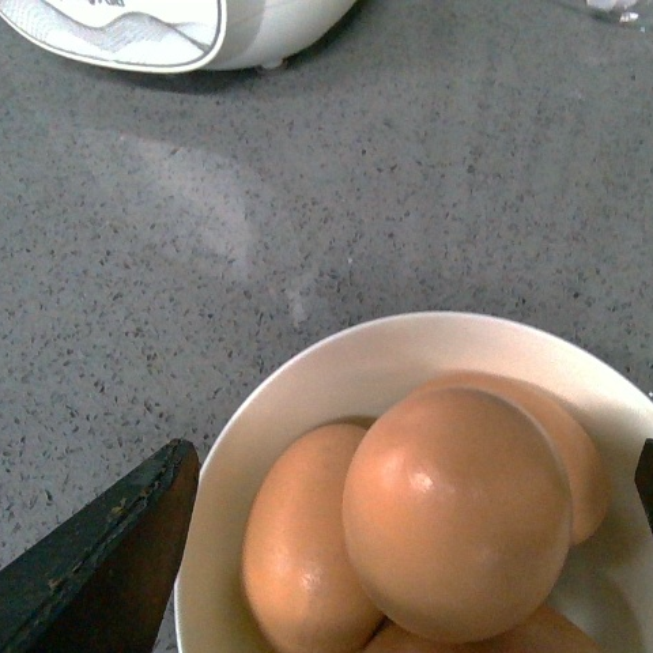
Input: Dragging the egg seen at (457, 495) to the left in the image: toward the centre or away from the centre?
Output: toward the centre
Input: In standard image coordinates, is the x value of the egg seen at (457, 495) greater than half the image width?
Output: yes
